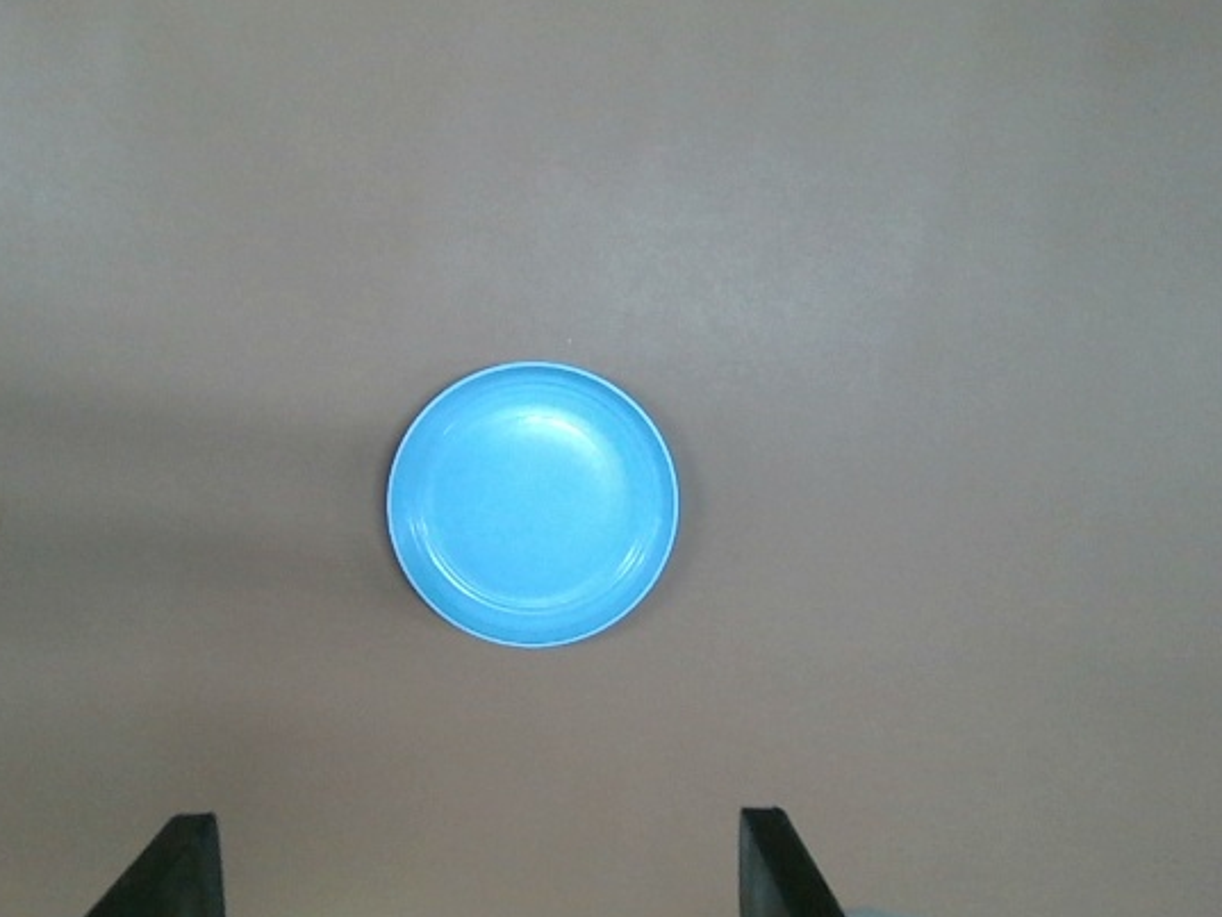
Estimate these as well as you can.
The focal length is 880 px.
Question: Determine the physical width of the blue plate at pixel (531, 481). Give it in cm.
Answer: Close to 19.7cm.

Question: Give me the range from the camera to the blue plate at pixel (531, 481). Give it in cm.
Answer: Maybe 61.5cm.

